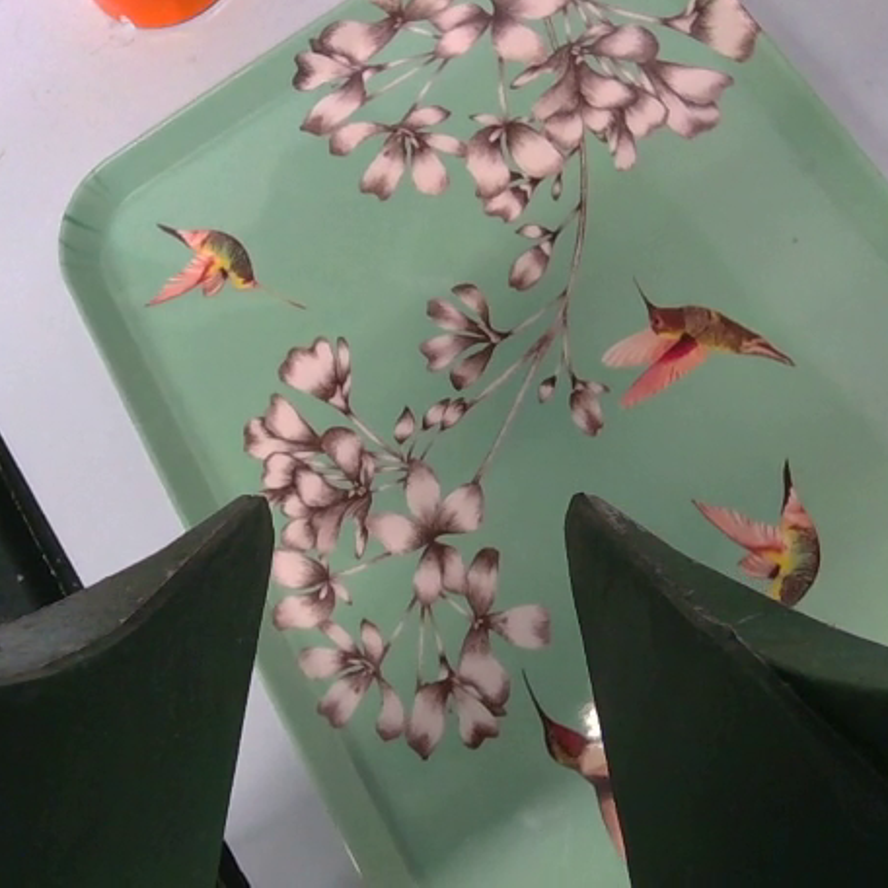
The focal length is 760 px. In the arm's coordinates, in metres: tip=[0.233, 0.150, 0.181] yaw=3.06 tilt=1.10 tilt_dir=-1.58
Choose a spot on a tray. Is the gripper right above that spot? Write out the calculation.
Tray: pixel (417, 295)
Going straight down, the gripper lands at: (481, 546)
Error right in the image ≈ -0.024 m
Error up in the image ≈ 0.107 m
Image right, in the arm's axes = (cos(yaw), sin(yaw)) = (cos(3.06), sin(3.06)) = (-0.997, 0.082)
Image up, in the arm's axes = (-sin(yaw), cos(yaw)) = (-0.082, -0.997)
Move = error right × image right + error up × image up = -0.024 × (-0.997, 0.082) + 0.107 × (-0.082, -0.997) = (0.015, -0.109) m
Target = tip + move = (0.233, 0.150) + (0.015, -0.109) = (0.248, 0.041) m
Distance to move = √(0.015² + (-0.109)²) = 0.110 m
Lined up (within 0.02 m)? 0.110 ≥ 0.02, so no
